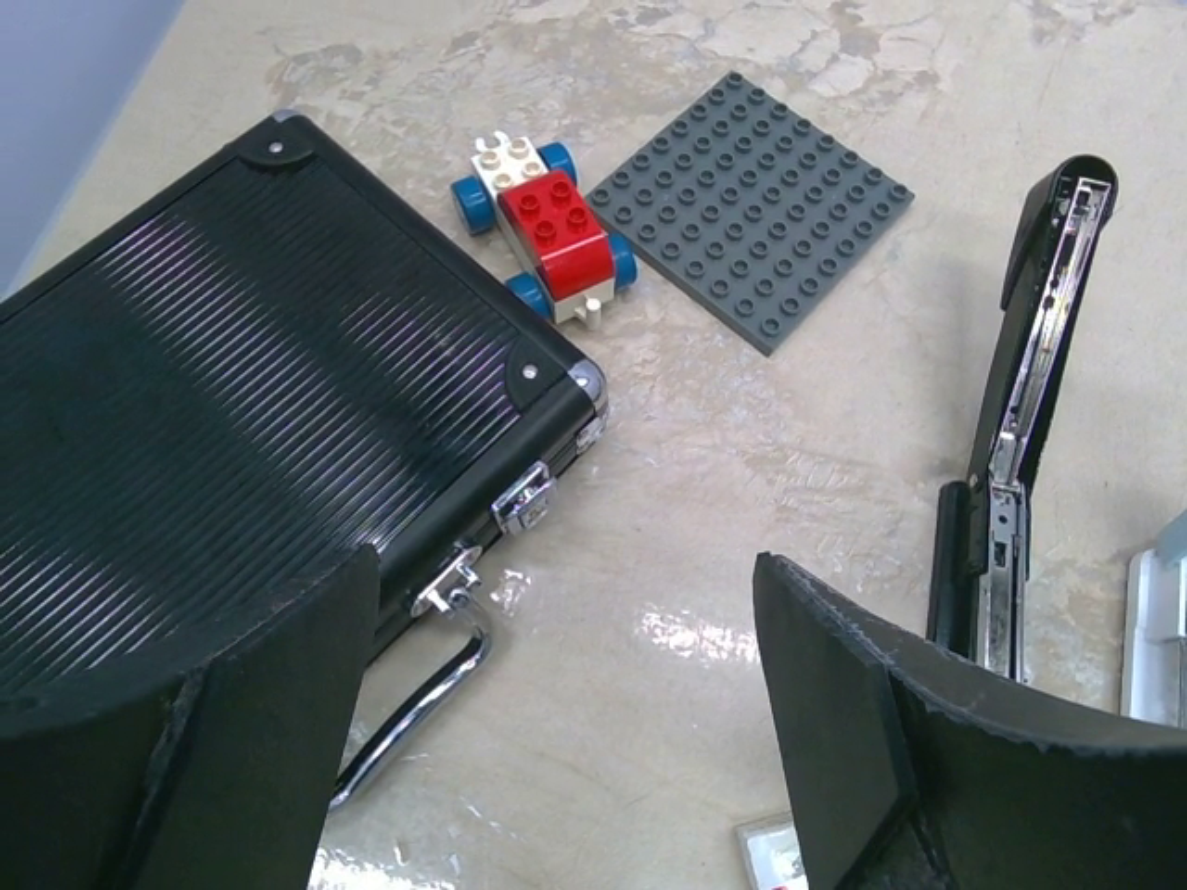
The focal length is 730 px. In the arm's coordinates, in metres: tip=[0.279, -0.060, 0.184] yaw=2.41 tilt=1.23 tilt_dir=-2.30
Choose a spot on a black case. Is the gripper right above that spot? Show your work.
Black case: pixel (269, 379)
Going straight down, the gripper lands at: (577, 660)
Error right in the picture ≈ -0.119 m
Error up in the picture ≈ 0.097 m
Picture right, in the arm's axes = (cos(yaw), sin(yaw)) = (cos(2.41), sin(2.41)) = (-0.744, 0.668)
Picture up, in the arm's axes = (-sin(yaw), cos(yaw)) = (-0.668, -0.744)
Move = error right × picture right + error up × picture up = -0.119 × (-0.744, 0.668) + 0.097 × (-0.668, -0.744) = (0.024, -0.152) m
New position = tip + move = (0.279, -0.060) + (0.024, -0.152) = (0.303, -0.212) m
Length of the move = √(0.024² + (-0.152)²) = 0.154 m
Lined up (within 0.02 m)? 0.154 ≥ 0.02, so no
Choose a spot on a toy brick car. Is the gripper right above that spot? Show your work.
Toy brick car: pixel (579, 264)
Going straight down, the gripper lands at: (577, 660)
Error right in the picture ≈ 0.000 m
Error up in the picture ≈ 0.166 m
Picture right, in the arm's axes = (cos(yaw), sin(yaw)) = (cos(2.41), sin(2.41)) = (-0.744, 0.668)
Picture up, in the arm's axes = (-sin(yaw), cos(yaw)) = (-0.668, -0.744)
Move = error right × picture right + error up × picture up = 0.000 × (-0.744, 0.668) + 0.166 × (-0.668, -0.744) = (-0.111, -0.124) m
New position = tip + move = (0.279, -0.060) + (-0.111, -0.124) = (0.168, -0.184) m
Length of the move = √((-0.111)² + (-0.124)²) = 0.166 m
Lined up (within 0.02 m)? 0.166 ≥ 0.02, so no
